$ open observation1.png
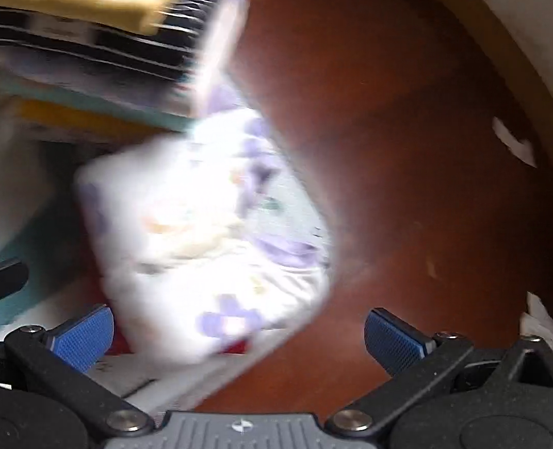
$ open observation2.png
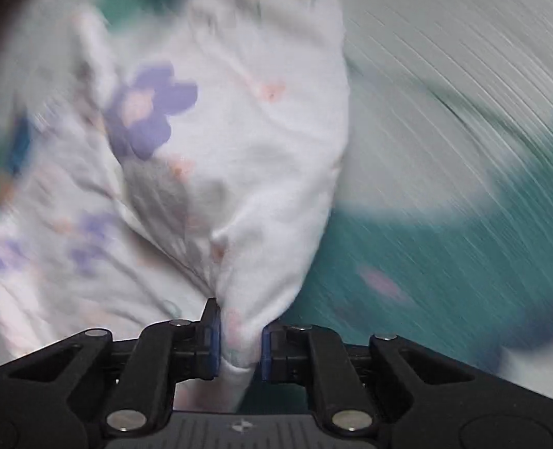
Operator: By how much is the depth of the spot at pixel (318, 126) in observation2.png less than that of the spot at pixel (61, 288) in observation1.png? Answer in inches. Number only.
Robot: 7.1
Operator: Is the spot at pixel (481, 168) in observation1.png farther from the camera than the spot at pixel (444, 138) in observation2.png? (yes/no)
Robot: yes
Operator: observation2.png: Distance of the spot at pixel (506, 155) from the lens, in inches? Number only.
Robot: 5.2
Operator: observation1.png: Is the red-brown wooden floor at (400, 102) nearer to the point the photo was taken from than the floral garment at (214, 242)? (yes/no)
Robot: no
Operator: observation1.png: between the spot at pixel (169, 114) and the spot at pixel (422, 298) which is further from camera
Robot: spot at pixel (422, 298)
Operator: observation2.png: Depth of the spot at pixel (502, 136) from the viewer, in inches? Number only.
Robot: 5.2
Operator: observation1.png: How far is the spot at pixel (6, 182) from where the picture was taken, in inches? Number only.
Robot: 13.3
